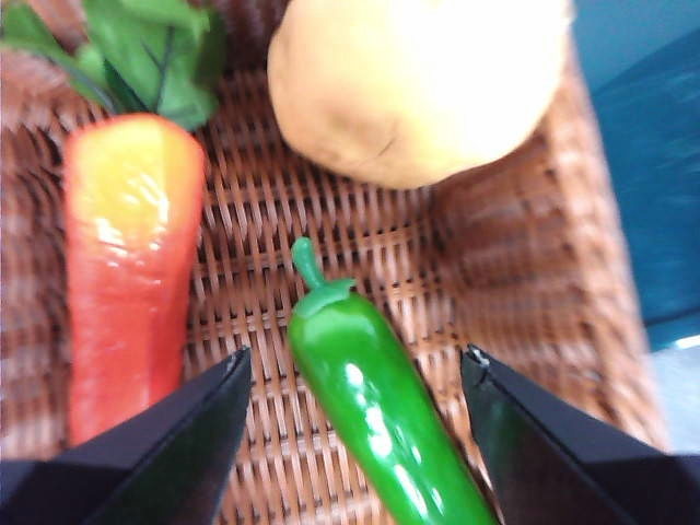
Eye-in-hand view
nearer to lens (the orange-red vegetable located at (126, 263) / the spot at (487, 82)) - The spot at (487, 82).
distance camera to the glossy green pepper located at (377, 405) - 0.149 m.
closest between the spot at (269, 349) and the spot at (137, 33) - The spot at (137, 33).
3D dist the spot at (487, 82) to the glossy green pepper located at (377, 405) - 0.094 m.
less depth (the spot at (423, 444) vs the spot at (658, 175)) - The spot at (423, 444).
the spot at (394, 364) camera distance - 0.152 m.
